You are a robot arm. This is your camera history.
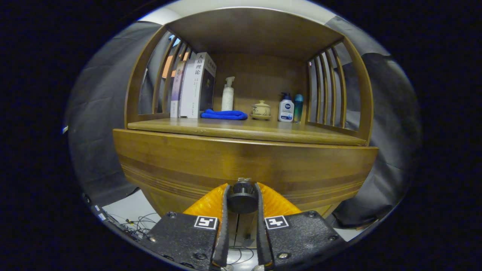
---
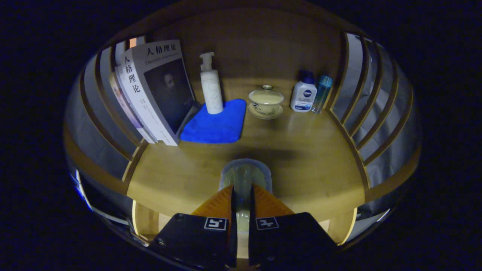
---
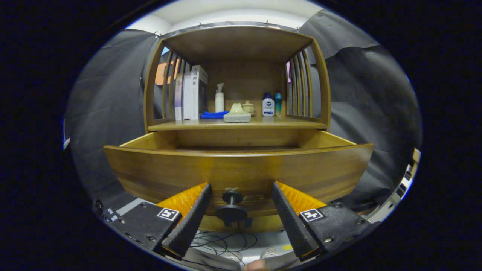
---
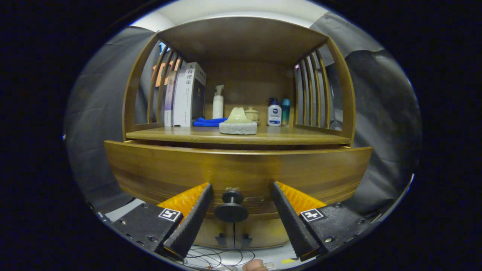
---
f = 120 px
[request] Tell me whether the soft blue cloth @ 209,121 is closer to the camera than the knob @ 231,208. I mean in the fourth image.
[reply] no
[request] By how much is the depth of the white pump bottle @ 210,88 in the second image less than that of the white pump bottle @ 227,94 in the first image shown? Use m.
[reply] 0.210
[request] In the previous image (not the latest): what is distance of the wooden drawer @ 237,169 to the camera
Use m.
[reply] 0.138
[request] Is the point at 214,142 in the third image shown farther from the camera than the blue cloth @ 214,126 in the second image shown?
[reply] yes
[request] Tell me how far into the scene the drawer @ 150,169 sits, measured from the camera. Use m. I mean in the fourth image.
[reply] 0.133
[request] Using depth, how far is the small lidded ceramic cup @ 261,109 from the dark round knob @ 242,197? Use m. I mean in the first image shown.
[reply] 0.429
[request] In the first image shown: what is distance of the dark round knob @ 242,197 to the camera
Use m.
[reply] 0.106
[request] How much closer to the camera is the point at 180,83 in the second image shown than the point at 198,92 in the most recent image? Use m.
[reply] 0.188
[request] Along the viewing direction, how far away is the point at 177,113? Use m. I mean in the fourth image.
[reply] 0.362
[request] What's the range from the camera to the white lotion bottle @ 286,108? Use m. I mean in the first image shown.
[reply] 0.488
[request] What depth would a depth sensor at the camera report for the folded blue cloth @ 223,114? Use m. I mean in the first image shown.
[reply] 0.383
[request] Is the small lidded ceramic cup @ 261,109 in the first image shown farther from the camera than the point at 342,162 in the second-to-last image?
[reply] yes
